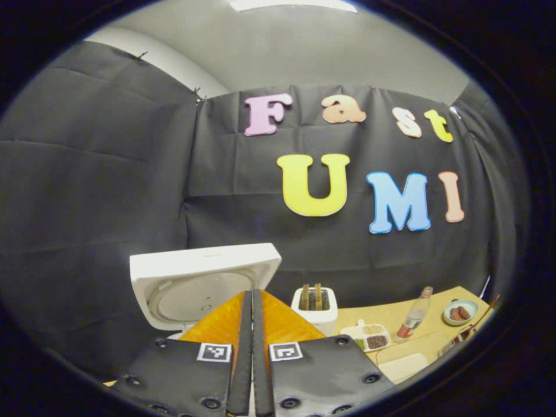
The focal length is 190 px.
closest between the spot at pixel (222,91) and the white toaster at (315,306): the white toaster at (315,306)
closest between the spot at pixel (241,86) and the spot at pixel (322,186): the spot at pixel (322,186)
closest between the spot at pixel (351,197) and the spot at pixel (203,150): the spot at pixel (351,197)
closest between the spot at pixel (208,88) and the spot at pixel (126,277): the spot at pixel (126,277)
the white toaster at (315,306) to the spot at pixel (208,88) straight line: 282.5 centimetres
